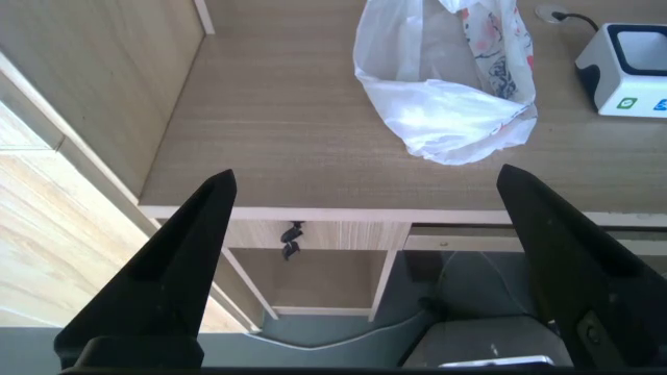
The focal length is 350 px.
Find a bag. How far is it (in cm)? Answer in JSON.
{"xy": [448, 72], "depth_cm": 51.3}
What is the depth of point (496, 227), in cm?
48.5
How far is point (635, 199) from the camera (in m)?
0.39
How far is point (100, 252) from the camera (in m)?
0.48
